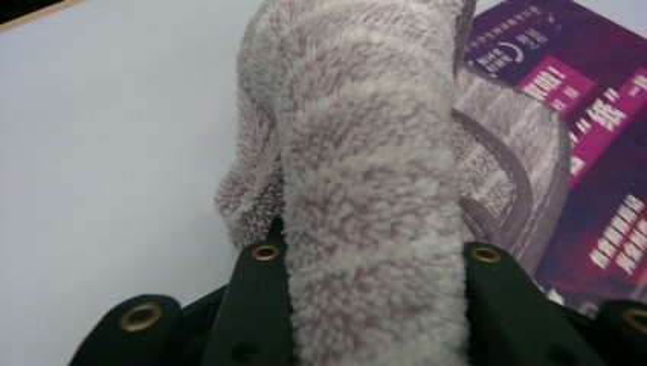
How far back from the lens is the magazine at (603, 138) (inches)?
approximately 5.1in
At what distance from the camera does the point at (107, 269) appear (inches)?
approximately 5.0in
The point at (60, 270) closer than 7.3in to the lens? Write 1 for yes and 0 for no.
1
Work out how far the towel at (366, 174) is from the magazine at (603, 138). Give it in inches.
approximately 5.0in
